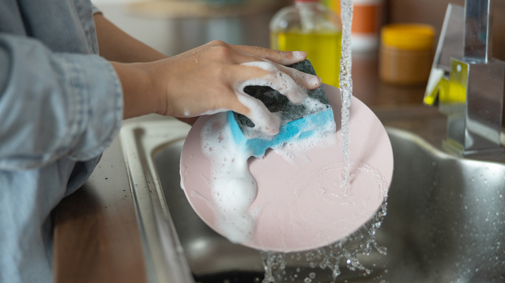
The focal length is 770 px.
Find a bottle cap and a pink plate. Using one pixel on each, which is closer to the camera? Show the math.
Bottle cap: pixel (408, 36), depth ~ 107.2 cm
Pink plate: pixel (301, 183), depth ~ 77.8 cm
Comparison: 77.8 < 107.2
Closer to the camera: pink plate
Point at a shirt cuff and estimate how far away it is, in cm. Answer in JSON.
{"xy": [92, 104], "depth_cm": 63.8}
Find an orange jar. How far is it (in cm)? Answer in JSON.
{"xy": [406, 53], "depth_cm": 107.7}
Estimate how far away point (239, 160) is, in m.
0.78
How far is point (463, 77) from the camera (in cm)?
85.0
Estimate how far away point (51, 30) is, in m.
0.71
